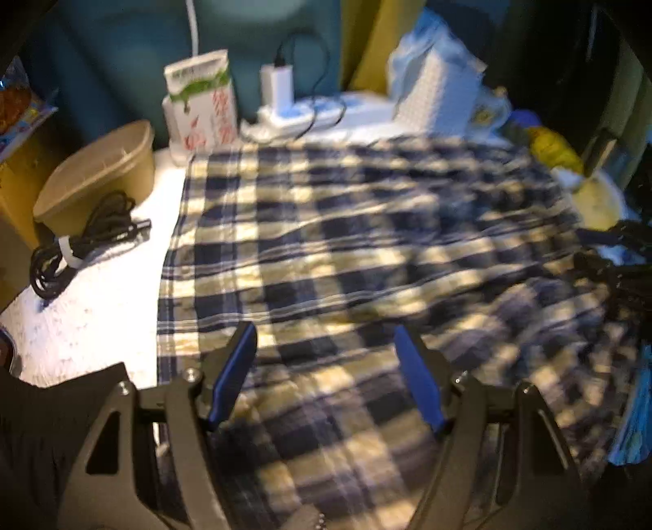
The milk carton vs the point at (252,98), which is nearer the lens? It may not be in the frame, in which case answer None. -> The milk carton
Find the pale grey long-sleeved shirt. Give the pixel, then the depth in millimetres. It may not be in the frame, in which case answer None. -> None
